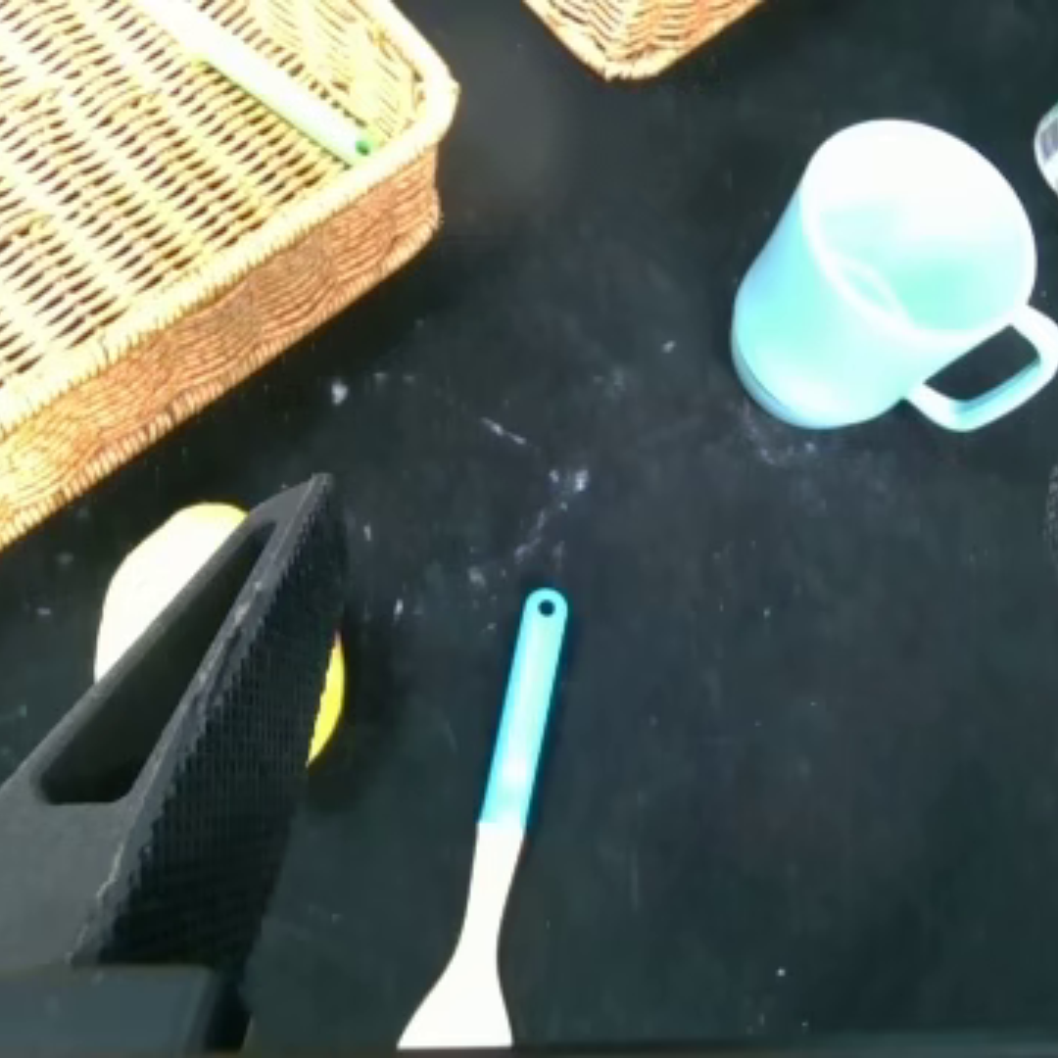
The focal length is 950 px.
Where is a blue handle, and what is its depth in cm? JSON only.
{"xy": [542, 618], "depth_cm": 31.3}
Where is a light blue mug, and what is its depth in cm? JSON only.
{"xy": [941, 289], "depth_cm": 33.2}
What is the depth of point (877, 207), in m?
0.33
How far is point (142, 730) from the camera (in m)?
0.09
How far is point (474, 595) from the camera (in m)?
0.33
